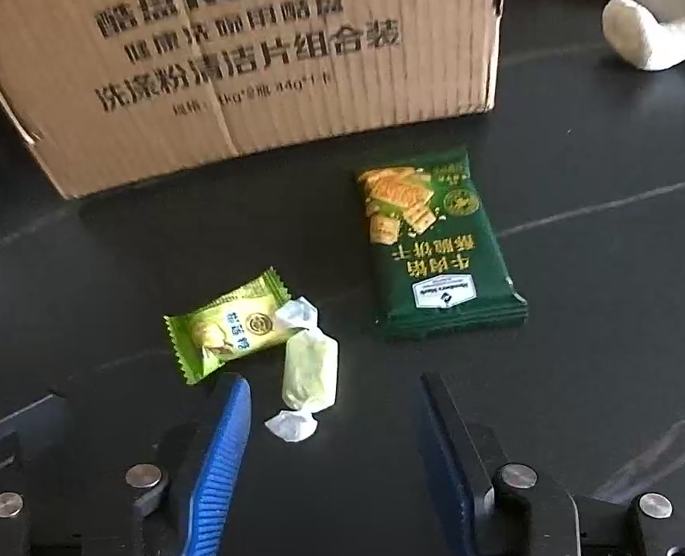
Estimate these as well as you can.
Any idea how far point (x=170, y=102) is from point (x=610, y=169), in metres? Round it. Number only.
0.20
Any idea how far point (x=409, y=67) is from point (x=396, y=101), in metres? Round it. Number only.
0.02
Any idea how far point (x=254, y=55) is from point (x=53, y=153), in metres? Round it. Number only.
0.11
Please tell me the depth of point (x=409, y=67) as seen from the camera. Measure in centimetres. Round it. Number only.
19
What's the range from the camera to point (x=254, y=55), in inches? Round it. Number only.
7
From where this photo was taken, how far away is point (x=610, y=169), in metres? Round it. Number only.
0.20
